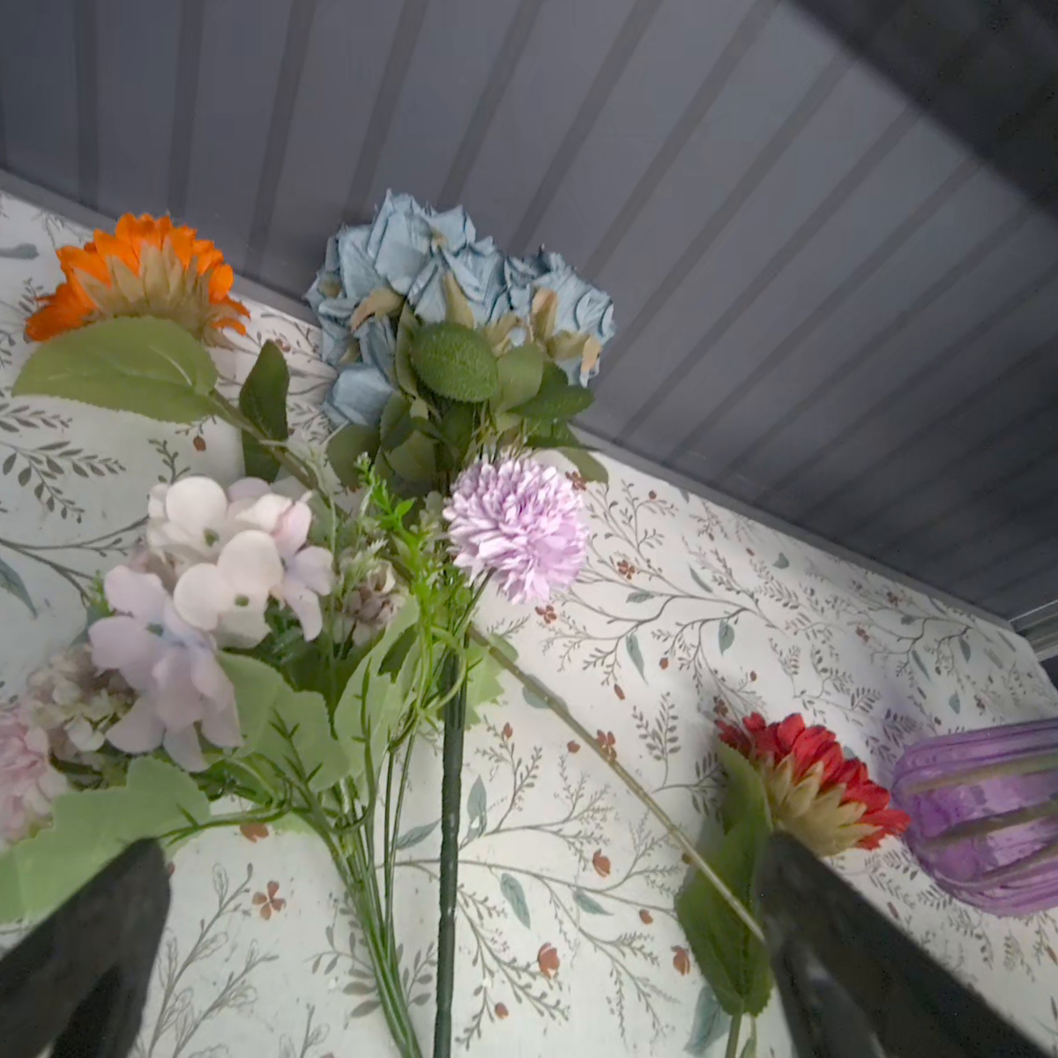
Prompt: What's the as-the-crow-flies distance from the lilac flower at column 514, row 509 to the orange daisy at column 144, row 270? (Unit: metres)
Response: roughly 0.220 m

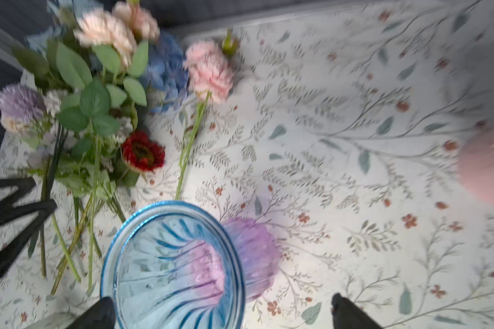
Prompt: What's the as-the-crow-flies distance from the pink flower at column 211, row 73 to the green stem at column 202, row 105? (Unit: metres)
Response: roughly 0.060 m

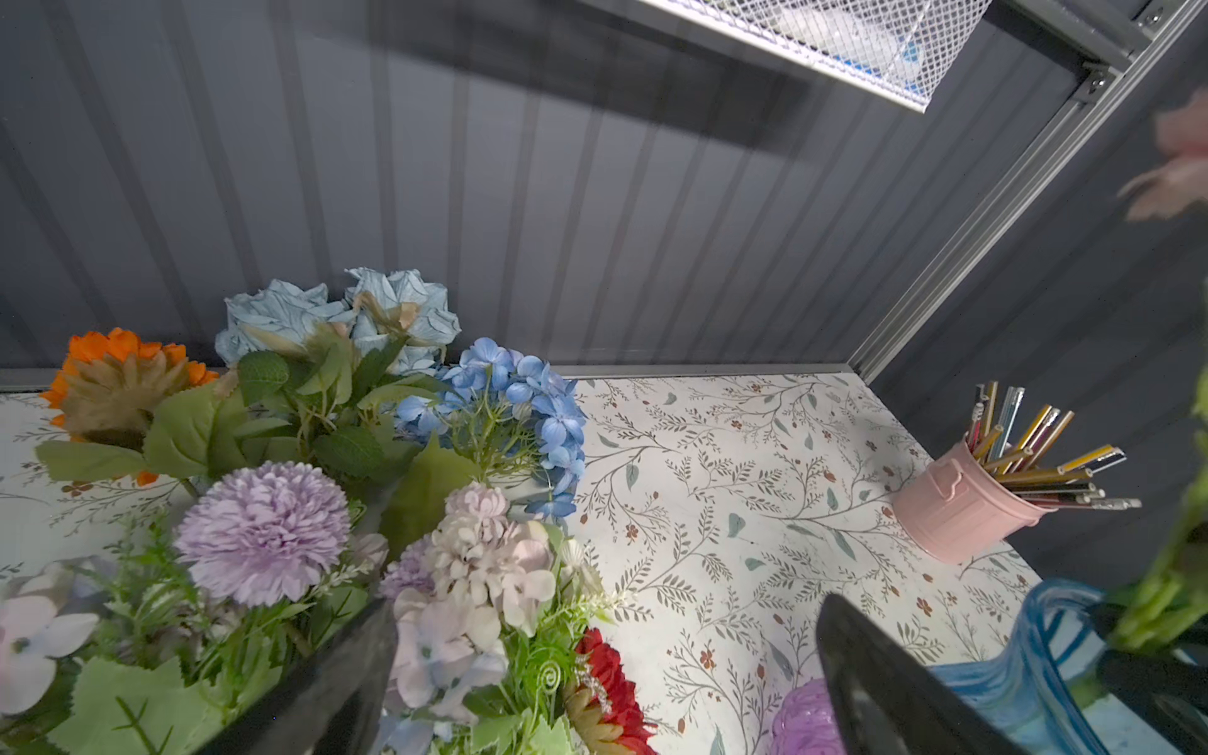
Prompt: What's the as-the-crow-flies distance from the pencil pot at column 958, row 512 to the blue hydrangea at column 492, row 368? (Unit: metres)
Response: roughly 0.506 m

